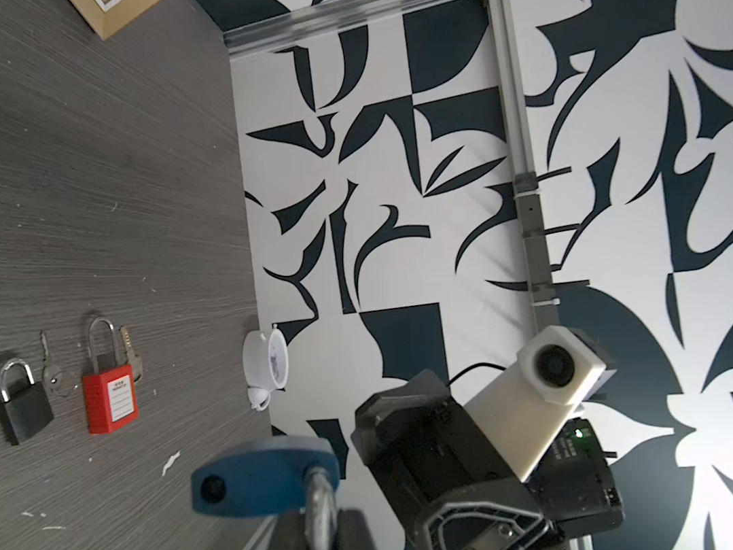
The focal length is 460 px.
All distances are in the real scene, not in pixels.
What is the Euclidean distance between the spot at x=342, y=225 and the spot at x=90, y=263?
46.2 centimetres
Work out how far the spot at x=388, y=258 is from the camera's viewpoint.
77.3 centimetres
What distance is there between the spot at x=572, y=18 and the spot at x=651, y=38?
11.3 centimetres
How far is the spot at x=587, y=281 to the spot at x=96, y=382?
67.1 centimetres
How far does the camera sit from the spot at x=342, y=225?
78.5 centimetres
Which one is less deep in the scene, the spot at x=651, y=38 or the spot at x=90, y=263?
The spot at x=90, y=263
